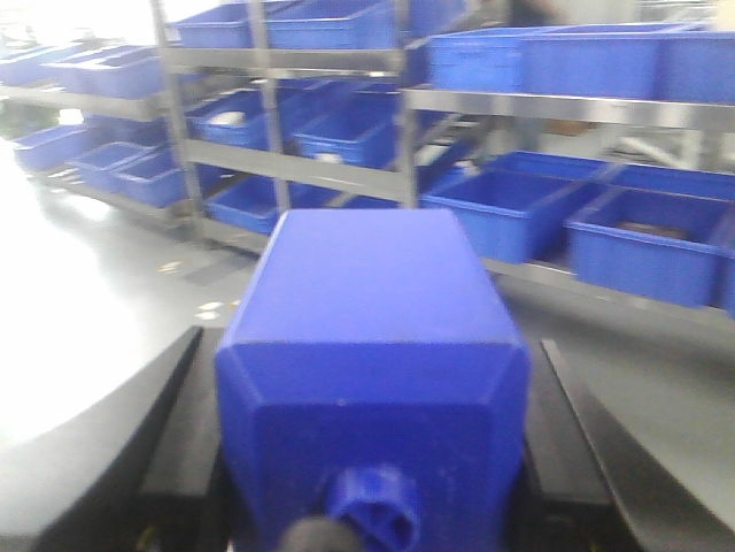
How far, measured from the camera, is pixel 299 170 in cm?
219.9

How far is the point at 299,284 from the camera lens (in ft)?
0.310

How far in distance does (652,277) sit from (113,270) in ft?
7.438

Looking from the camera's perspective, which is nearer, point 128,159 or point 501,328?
point 501,328

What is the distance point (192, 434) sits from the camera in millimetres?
87

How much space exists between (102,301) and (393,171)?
1.383m

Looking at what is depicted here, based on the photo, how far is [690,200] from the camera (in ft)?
5.538

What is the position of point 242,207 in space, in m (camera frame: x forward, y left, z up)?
(2.725, 0.534, 0.203)

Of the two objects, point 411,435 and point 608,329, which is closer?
point 411,435

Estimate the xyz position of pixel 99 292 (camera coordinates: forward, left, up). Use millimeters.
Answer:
(2493, 1113, -188)

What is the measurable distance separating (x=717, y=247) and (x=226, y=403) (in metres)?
1.496

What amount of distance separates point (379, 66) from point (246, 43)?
681mm

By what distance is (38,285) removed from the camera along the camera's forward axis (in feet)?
8.493

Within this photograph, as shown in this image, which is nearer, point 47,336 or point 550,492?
point 550,492

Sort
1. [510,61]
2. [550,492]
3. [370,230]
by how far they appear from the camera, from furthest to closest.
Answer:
[510,61] → [370,230] → [550,492]

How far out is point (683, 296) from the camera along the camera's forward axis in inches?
54.66

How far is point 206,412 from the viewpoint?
0.300ft

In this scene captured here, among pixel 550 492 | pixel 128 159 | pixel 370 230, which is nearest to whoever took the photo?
pixel 550 492

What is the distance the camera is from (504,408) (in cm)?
7.6

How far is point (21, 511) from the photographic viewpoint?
0.059 metres

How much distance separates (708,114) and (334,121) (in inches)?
52.81

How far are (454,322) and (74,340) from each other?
2.345 meters

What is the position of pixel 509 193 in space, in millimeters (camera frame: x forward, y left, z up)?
(2047, -561, 202)
